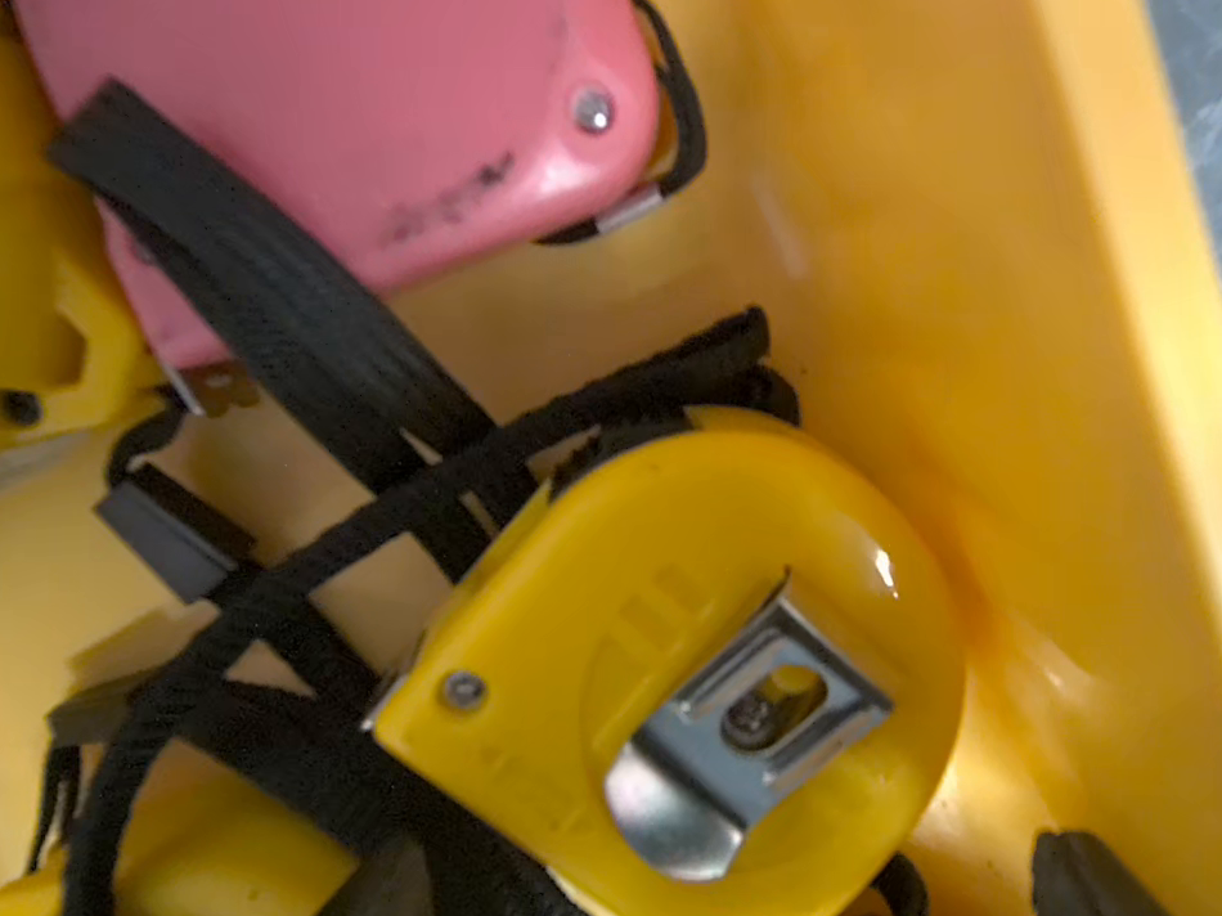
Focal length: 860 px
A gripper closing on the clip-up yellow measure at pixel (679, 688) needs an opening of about 51 millimetres.
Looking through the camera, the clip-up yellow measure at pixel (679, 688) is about 85 millimetres away.
